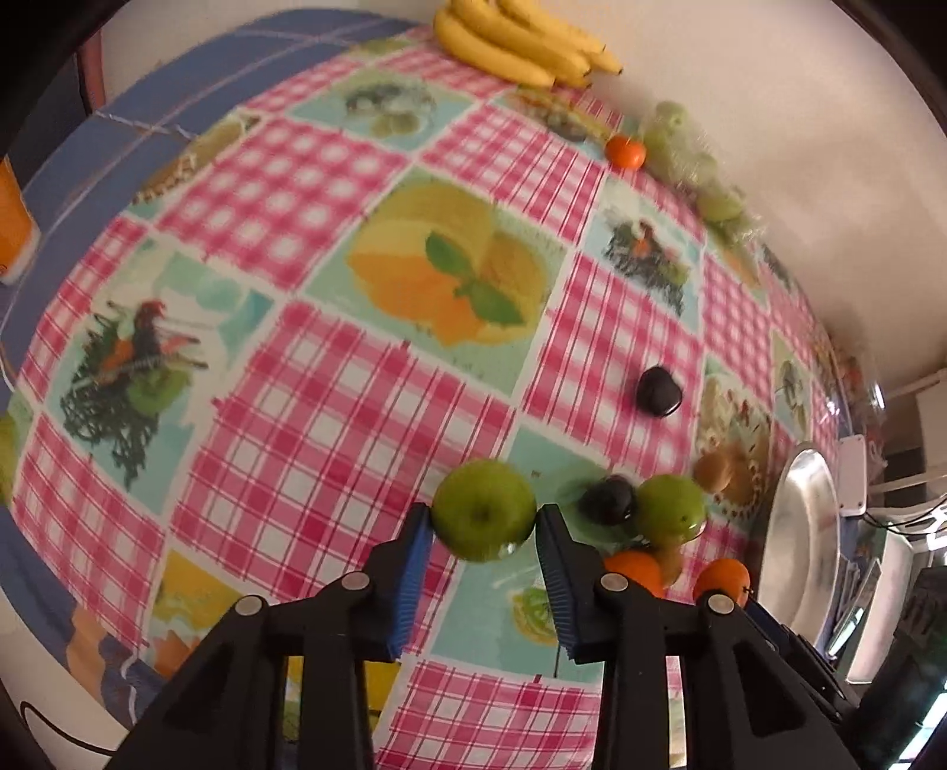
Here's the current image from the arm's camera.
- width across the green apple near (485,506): 34 millimeters.
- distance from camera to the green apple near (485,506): 112 millimeters.
